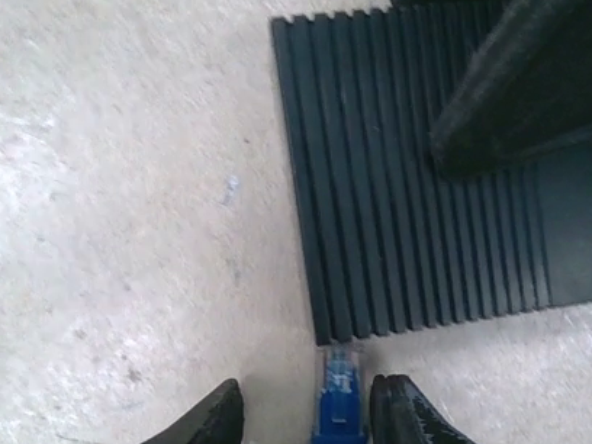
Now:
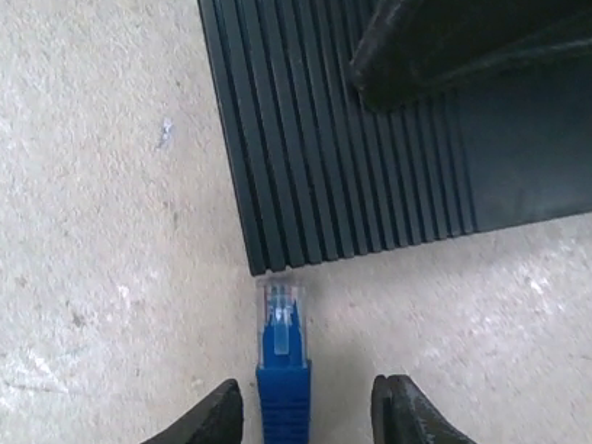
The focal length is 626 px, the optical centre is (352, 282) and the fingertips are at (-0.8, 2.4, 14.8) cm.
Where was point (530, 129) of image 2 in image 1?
out of view
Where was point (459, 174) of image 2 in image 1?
[535, 248]
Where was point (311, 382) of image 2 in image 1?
out of view
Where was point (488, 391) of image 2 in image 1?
out of view
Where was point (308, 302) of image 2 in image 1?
[368, 369]
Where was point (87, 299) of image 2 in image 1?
[144, 355]
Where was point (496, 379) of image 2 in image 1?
out of view
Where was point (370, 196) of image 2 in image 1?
[442, 266]
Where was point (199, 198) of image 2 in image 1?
[262, 256]
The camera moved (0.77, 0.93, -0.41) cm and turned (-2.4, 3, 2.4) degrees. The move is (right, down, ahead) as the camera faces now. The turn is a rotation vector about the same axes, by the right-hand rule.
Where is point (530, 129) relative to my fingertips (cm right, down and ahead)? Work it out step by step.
In image 1: out of view, so can't triangulate
Depth ~ 13.6 cm
Right of the camera = (x - centre x) * depth / focal length = (530 - 352) * 13.6 / 626 = 3.9 cm
Down from the camera = (y - centre y) * depth / focal length = (129 - 282) * 13.6 / 626 = -3.3 cm
Offset = (right, down, depth) - fingertips = (3.9, -3.3, 13.6) - (-0.8, 2.4, 14.8) = (4.7, -5.7, -1.2) cm
If I closed now, would that point be between the fingertips? no
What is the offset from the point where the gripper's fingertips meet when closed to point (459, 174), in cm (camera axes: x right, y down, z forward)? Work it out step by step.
In image 1: (535, 248)
Lens distortion: small
With the camera's turn undone = (535, 248) rotated by (2.4, -3, -2.4) degrees = (498, 215)
Disparity in y = 215 - 174 = 41 px
Pixels from centre = 215 - 282 = -67 px
Depth = (focal length * move down - pixels from centre * move ahead) / disparity = (626 * 0.93 - (-67) * (-0.41)) / 41 = (582.18 - 27.47) / 41 = 554.71 / 41 = 13.5 cm
Right of the camera = (x - centre x) * depth / focal length = (459 - 352) * 13.5 / 626 = 2.3 cm
Down from the camera = (y - centre y) * depth / focal length = (174 - 282) * 13.5 / 626 = -2.3 cm
Offset = (right, down, depth) - fingertips = (2.3, -2.3, 13.5) - (-0.8, 2.4, 14.8) = (3.1, -4.7, -1.3) cm
If I closed now, would that point be between the fingertips? no
